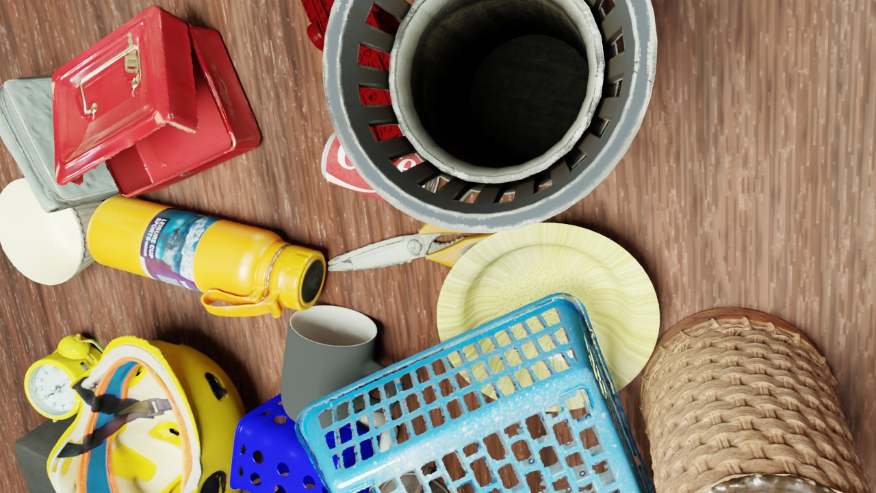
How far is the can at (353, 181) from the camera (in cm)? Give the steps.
Edge pixels: (327, 139), (422, 162)
Actual span parallel to the image plane ≈ 8.7 cm
Span in pixels = √((422 − 327)² + (162 − 139)²) = 98 px
Focal length ≈ 630 px
Distance from the camera = focal length × actual span / span in pixels = 630 × 8.7 / 98 = 55.9 cm
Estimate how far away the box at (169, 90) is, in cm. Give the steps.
Edge pixels: (53, 132), (261, 133)
Actual span parallel to the image plane ≈ 19.9 cm
Span in pixels = √((261 − 53)² + (133 − 132)²) = 208 px
Distance from the camera = focal length × actual span / span in pixels = 630 × 19.9 / 208 = 60.3 cm
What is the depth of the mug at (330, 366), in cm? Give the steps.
Edge pixels: (297, 311), (296, 419)
Actual span parallel to the image plane ≈ 10.4 cm
Span in pixels = √((297 − 296)² + (419 − 311)²) = 108 px
Distance from the camera = focal length × actual span / span in pixels = 630 × 10.4 / 108 = 60.7 cm
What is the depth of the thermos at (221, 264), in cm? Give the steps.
Edge pixels: (85, 235), (322, 291)
Actual span parallel to the image plane ≈ 24.2 cm
Span in pixels = √((322 − 85)² + (291 − 235)²) = 244 px
Distance from the camera = focal length × actual span / span in pixels = 630 × 24.2 / 244 = 62.5 cm
